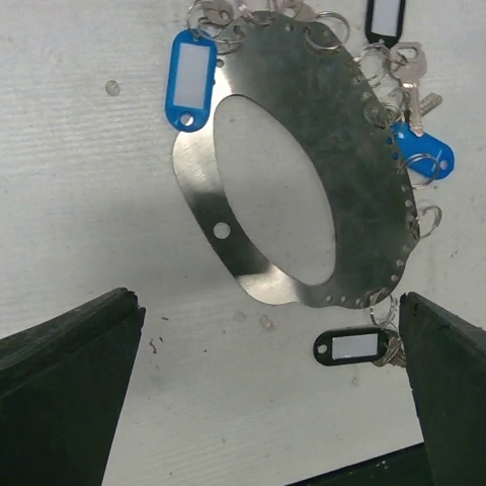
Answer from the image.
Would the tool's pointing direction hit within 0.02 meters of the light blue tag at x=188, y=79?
No.
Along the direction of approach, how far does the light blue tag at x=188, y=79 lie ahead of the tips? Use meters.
Roughly 0.118 meters.
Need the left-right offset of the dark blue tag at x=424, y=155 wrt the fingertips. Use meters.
0.088 meters right.
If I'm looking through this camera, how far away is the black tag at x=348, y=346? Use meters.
Roughly 0.266 meters.
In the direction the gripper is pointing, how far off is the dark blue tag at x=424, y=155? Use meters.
Roughly 0.125 meters.
